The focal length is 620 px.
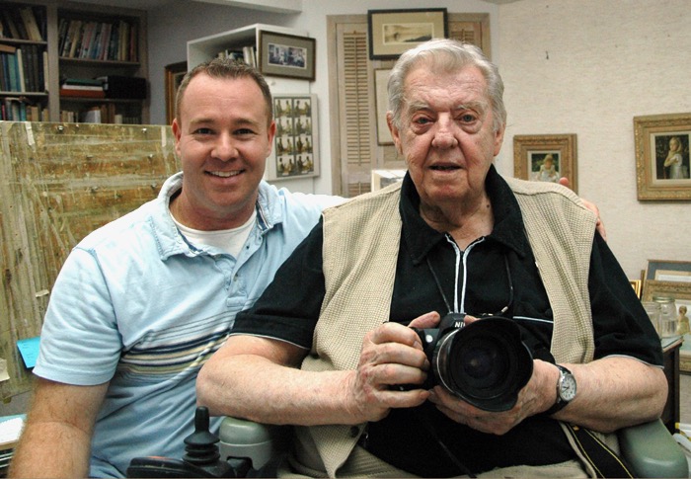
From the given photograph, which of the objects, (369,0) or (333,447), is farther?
(369,0)

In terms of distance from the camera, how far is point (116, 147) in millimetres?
2330

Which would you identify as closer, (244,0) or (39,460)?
(39,460)

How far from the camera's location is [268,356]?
1.44 m

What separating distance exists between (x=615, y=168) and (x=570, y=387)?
2.74 metres

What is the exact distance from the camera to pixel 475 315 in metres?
1.41

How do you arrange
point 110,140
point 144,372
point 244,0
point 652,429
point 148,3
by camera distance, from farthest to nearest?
point 148,3, point 244,0, point 110,140, point 144,372, point 652,429

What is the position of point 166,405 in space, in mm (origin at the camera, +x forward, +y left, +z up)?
(1528, 440, -407)

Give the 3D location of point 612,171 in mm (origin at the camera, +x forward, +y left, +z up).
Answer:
(3643, -1563, 399)

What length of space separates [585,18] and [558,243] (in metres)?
2.70

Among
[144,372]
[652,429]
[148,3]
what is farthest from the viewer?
[148,3]

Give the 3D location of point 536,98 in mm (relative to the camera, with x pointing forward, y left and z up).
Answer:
(3895, -1196, 884)

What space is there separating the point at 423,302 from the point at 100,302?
758 mm

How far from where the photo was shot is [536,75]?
3.88 m

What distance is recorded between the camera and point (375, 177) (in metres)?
2.61

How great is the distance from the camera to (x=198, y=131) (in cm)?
161

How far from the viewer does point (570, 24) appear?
3713 millimetres

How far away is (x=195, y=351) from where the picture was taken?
1536 mm

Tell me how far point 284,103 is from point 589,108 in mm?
1960

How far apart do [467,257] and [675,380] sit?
1.18m

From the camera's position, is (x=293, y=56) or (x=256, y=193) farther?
(x=293, y=56)

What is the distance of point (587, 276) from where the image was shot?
1434 mm

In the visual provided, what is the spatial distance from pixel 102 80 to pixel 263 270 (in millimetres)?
4812
